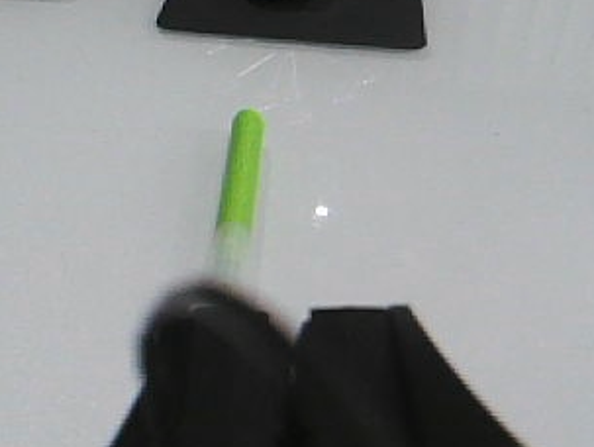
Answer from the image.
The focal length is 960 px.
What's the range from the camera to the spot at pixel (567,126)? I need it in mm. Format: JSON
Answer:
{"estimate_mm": 507}
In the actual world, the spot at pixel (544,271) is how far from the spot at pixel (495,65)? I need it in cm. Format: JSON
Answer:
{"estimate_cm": 18.9}
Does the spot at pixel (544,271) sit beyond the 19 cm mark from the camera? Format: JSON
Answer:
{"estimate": true}
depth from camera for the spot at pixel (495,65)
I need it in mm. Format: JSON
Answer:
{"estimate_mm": 559}
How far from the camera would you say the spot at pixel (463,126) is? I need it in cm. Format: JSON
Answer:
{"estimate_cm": 50.0}
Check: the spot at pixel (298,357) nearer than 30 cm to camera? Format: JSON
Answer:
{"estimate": true}
